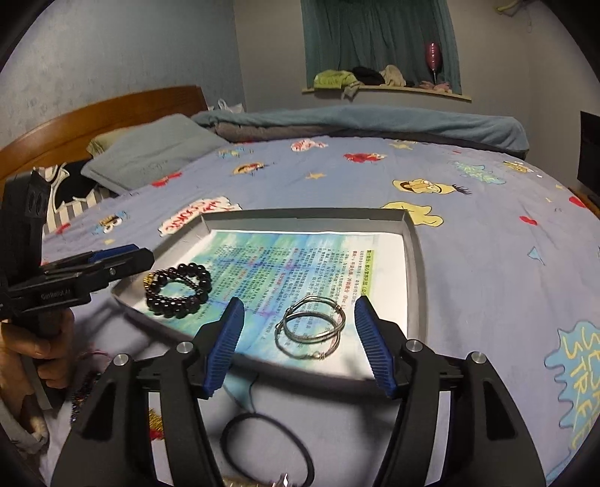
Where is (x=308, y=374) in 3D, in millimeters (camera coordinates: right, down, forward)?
(6, 68, 109)

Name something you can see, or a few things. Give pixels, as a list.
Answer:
- black hair tie [266, 445]

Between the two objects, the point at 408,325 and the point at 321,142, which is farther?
the point at 321,142

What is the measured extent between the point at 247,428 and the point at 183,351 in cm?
8.1

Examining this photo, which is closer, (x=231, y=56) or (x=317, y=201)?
(x=317, y=201)

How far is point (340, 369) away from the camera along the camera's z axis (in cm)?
13.4

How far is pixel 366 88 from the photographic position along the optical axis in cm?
168.1

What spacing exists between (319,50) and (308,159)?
1.986m

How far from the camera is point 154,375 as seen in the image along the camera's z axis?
61 mm

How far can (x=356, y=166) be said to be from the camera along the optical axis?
0.547 metres

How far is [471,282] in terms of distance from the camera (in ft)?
0.561

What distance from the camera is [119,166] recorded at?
0.664m

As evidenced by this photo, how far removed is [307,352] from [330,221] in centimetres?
16.2

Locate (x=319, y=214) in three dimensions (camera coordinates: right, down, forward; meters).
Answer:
(0.027, -0.038, 0.273)

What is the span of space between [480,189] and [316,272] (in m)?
0.404

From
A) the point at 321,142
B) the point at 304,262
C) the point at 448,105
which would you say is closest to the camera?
the point at 304,262

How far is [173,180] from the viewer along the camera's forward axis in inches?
26.12

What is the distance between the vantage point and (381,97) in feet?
5.540
